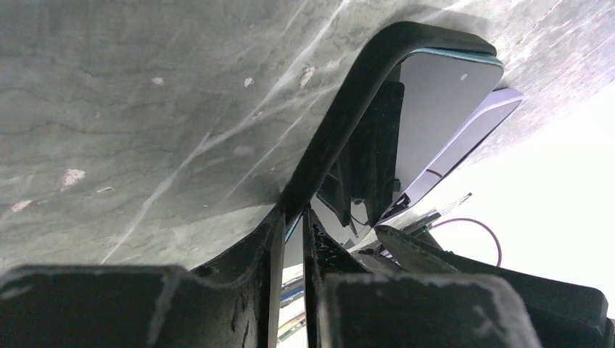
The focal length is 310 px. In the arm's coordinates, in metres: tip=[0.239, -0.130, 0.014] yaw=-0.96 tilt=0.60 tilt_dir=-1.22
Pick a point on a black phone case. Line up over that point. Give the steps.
Black phone case: pixel (341, 123)
Where the gripper would land: (283, 197)
Offset right in the image ≈ 0.023 m
Offset up in the image ≈ 0.050 m
Image right, in the arm's axes = (cos(yaw), sin(yaw)) = (cos(-0.96), sin(-0.96)) = (0.574, -0.819)
Image up, in the arm's axes = (-sin(yaw), cos(yaw)) = (0.819, 0.574)
Move = offset right × image right + offset up × image up = 0.023 × (0.574, -0.819) + 0.050 × (0.819, 0.574) = (0.054, 0.010) m
Target = tip + move = (0.239, -0.130) + (0.054, 0.010) = (0.293, -0.120) m
Distance to move = √(0.054² + 0.010²) = 0.055 m
Lined up before moving (within 0.02 m)? 0.055 ≥ 0.02, so no
